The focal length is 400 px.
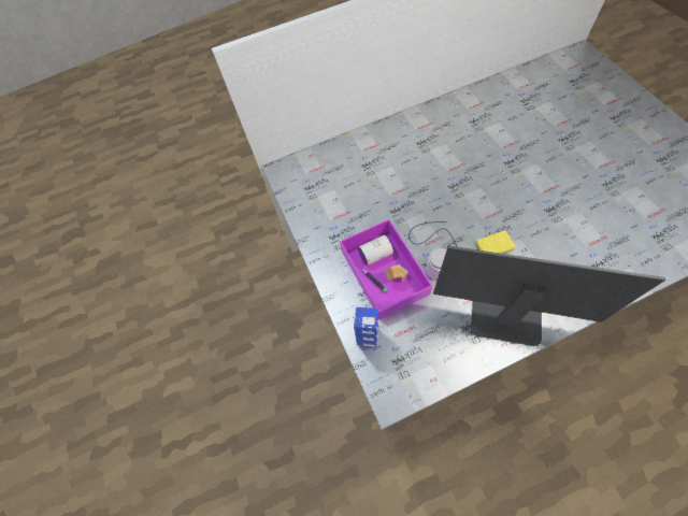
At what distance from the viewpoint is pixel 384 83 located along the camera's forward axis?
1641mm

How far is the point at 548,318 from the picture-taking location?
132.7 centimetres

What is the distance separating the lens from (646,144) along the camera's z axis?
5.324 ft

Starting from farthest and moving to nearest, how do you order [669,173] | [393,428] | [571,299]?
[393,428] > [669,173] > [571,299]

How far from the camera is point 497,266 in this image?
1.049 meters

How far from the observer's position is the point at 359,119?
1750 millimetres

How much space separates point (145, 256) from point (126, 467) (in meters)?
1.165

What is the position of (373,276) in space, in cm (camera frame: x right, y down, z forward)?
(10.5, 6.7, 142.7)

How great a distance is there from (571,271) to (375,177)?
86.2 centimetres

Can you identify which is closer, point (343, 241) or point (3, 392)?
point (343, 241)

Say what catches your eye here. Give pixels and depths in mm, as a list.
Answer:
- monitor (528,287): 1088 mm
- sponge (497,243): 1440 mm
- box (366,326): 1162 mm
- can (375,249): 1410 mm

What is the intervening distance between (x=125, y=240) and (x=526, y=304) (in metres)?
2.374

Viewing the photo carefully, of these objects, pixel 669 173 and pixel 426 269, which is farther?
pixel 669 173

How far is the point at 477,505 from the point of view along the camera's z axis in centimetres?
175.9

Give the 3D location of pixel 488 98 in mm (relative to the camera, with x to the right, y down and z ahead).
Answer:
(648, -716, 1806)

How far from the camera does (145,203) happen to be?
267.1 cm

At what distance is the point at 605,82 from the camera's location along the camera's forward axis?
1.798 m

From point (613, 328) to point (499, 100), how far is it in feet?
4.251
